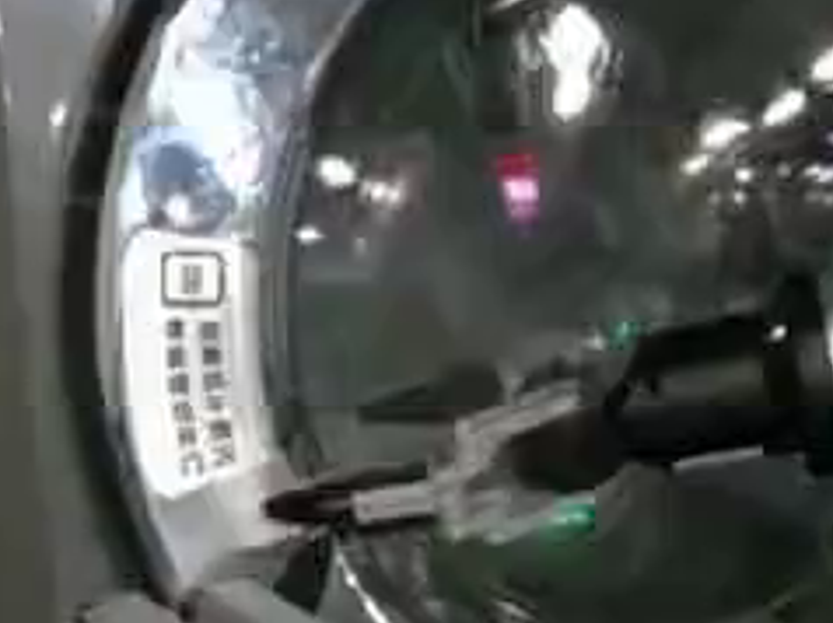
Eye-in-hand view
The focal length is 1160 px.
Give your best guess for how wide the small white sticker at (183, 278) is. Somewhere near 5.1 centimeters.
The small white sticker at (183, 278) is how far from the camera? About 46.2 centimeters from the camera.
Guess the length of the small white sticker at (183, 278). 10.0 centimeters, roughly.
